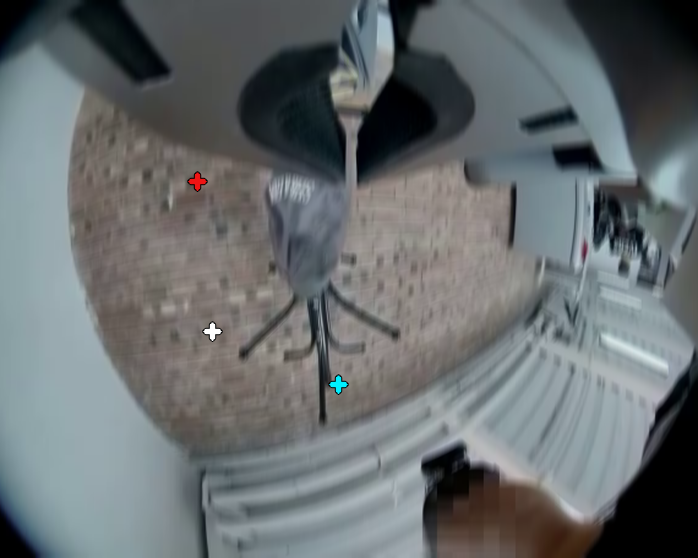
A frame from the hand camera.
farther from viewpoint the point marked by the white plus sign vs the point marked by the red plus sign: The point marked by the white plus sign.
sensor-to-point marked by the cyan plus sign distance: 92 cm.
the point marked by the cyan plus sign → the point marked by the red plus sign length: 109 cm.
